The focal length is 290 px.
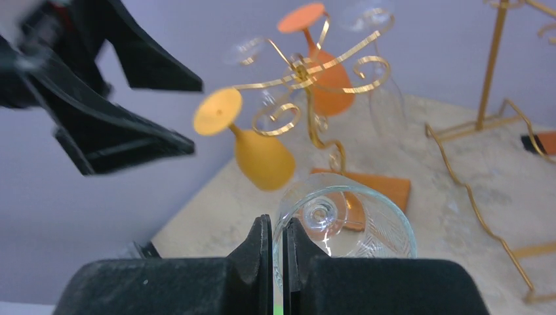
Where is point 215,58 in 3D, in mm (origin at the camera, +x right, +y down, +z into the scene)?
(-168, -253, 706)

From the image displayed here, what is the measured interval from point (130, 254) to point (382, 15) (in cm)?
77.1

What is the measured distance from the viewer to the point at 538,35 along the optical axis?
452mm

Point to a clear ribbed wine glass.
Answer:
(367,226)

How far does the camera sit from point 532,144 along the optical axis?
51.8 cm

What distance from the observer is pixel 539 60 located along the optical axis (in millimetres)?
475

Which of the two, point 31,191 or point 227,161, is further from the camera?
point 227,161

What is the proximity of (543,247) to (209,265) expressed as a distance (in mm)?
568

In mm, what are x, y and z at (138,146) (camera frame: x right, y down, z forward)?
(-115, -11, 224)

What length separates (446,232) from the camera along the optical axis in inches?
19.13

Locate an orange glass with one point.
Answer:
(328, 73)

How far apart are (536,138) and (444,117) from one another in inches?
6.49

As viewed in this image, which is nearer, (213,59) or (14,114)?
(14,114)

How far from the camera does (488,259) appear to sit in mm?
438

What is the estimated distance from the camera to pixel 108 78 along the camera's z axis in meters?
0.570

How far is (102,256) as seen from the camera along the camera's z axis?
2.314 feet

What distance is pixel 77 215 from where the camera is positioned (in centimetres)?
62.9

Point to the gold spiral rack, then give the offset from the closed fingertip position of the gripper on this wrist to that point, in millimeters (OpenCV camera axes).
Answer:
(308, 69), offset (36, -157, 230)

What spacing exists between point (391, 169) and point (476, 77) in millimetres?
251

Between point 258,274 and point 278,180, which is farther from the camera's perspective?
point 278,180

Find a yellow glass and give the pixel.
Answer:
(259,154)
